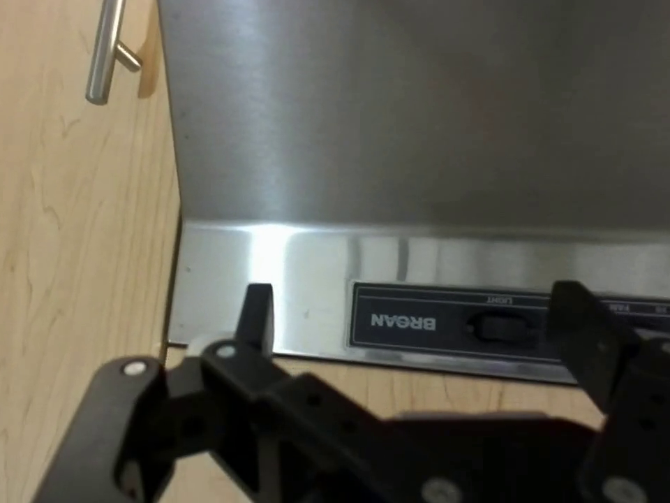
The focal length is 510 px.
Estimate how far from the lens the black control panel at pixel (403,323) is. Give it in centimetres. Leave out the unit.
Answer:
24.1
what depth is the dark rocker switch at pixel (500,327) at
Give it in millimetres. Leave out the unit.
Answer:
228
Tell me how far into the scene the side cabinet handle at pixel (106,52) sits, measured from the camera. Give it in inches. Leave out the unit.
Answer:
11.2
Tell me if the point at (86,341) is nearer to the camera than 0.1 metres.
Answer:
No.
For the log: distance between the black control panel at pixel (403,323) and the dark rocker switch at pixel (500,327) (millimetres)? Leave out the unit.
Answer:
43
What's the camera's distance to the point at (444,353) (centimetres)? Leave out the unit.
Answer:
23.4
